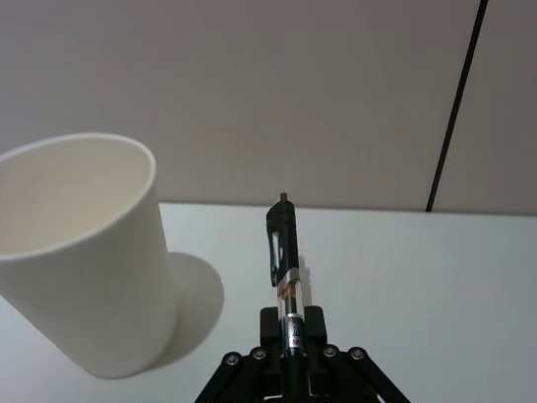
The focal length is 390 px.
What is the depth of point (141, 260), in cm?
17.3
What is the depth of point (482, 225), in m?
0.30
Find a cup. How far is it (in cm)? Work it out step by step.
Position in the image: (69, 193)
Endpoints: (50, 138), (87, 369)
Span in pixels = √((87 − 50)² + (369 − 138)²) = 234 px
Real span ≈ 12.5 cm
Depth = focal length × real span / span in pixels = 390 × 12.5 / 234 = 20.8 cm
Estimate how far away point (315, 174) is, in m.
0.30
